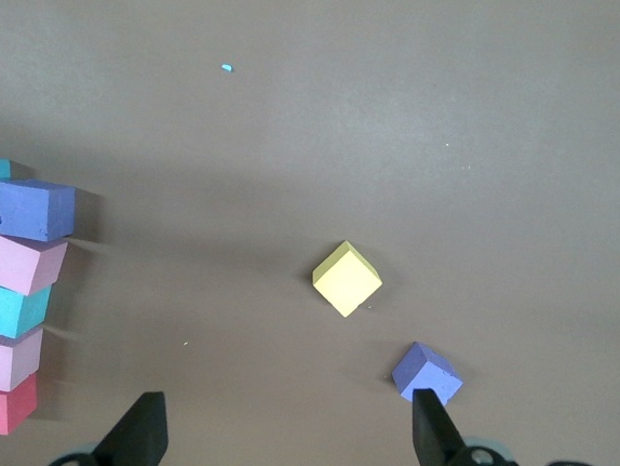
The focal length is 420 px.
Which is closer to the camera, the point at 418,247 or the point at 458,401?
the point at 418,247

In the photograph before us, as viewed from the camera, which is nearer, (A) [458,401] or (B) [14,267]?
(B) [14,267]

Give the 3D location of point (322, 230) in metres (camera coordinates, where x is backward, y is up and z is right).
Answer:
(-0.550, 0.003, 0.016)

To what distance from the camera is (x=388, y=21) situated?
0.502 metres

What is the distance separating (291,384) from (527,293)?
35.3 cm

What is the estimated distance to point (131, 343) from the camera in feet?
1.906

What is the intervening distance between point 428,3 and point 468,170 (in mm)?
206

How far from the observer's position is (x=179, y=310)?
572 mm

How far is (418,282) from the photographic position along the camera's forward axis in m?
0.562

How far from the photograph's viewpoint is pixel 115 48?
0.509m

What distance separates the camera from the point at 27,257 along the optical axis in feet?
1.629

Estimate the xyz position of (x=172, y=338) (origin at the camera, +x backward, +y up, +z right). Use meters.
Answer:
(-0.579, -0.147, -0.191)

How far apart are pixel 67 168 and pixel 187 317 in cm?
24.6

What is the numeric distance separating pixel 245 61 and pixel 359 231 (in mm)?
254

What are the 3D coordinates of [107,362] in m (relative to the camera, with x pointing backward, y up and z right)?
(-0.587, -0.183, -0.286)

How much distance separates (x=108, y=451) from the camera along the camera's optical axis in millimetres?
113

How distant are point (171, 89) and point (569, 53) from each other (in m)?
0.491

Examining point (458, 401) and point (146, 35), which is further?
point (458, 401)

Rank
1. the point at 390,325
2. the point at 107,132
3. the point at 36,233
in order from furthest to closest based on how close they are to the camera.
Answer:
1. the point at 390,325
2. the point at 107,132
3. the point at 36,233

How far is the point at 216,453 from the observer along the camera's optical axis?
0.613 metres

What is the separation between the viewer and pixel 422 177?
536 millimetres

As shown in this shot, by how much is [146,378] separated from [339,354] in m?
0.277

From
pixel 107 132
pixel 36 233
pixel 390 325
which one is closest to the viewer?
pixel 36 233
